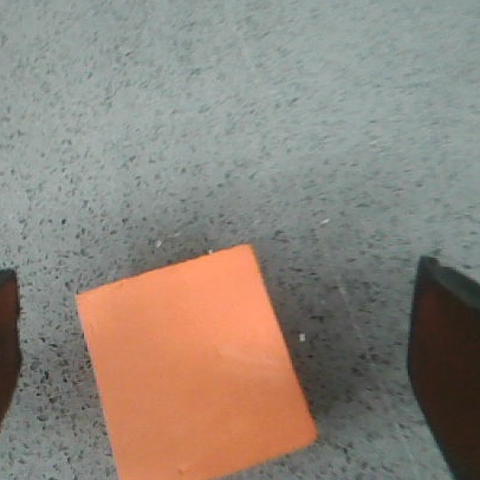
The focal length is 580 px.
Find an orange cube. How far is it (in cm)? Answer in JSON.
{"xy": [203, 399], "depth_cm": 17.1}
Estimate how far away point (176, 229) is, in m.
0.257
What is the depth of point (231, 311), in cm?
18.3
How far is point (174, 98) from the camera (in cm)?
28.7
